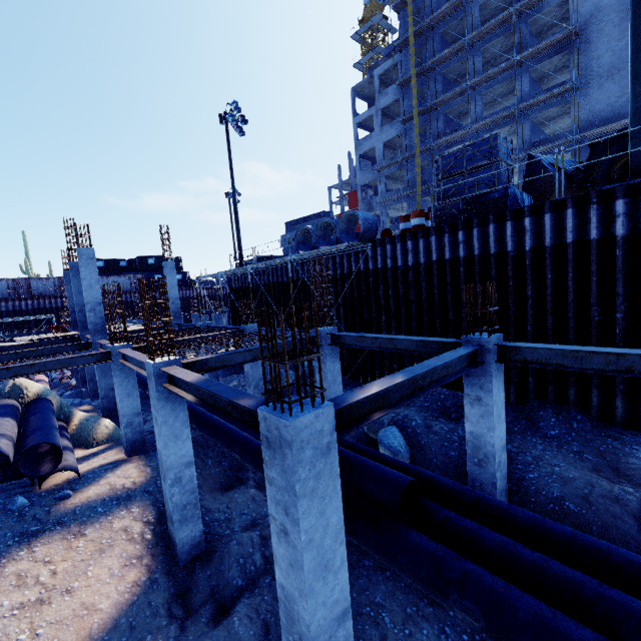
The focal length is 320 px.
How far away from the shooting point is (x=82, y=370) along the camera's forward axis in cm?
2225

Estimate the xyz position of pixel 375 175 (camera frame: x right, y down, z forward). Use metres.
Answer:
(7.09, -18.81, 41.66)

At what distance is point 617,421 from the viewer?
28.0 ft

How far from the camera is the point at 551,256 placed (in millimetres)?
9180

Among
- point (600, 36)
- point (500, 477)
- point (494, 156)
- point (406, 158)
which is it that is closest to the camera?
point (500, 477)

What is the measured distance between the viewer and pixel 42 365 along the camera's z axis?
9.70 meters

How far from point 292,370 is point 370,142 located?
35761 millimetres

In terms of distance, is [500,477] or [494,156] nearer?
[500,477]

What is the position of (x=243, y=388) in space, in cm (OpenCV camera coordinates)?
(-409, 361, 1712)

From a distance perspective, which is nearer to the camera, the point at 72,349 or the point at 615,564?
the point at 615,564

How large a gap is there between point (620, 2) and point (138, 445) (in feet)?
137

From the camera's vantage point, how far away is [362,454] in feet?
26.0

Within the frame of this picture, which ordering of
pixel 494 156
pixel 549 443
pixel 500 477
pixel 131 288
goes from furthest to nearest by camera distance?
1. pixel 131 288
2. pixel 494 156
3. pixel 549 443
4. pixel 500 477

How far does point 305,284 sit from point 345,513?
13.1 metres

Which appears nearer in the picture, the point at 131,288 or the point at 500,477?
the point at 500,477

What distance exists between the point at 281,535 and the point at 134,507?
7.28 meters

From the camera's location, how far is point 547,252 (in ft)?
30.2

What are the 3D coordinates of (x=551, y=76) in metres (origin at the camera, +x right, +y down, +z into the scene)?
(21.88, -23.11, 30.38)

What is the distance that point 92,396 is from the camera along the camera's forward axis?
18.5 metres

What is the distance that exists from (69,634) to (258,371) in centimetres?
936

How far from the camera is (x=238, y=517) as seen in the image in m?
8.89

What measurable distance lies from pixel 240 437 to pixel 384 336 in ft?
16.7

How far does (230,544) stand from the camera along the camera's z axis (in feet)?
24.8
